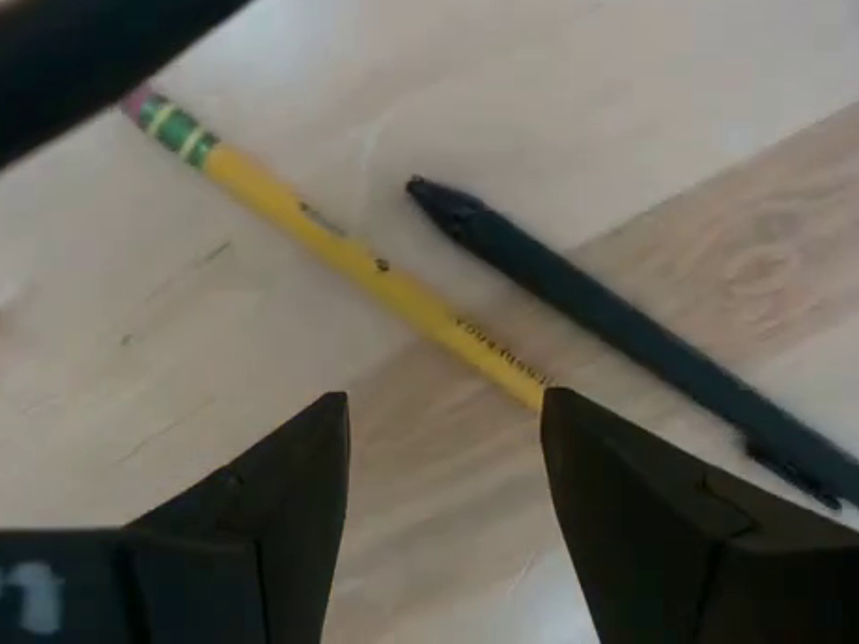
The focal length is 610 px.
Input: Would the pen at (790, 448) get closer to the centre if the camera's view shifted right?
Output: yes
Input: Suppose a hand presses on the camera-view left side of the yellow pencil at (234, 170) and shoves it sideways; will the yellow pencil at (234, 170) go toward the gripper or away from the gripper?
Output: toward the gripper
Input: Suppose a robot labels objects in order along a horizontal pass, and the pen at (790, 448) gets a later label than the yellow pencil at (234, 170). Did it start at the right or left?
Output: left
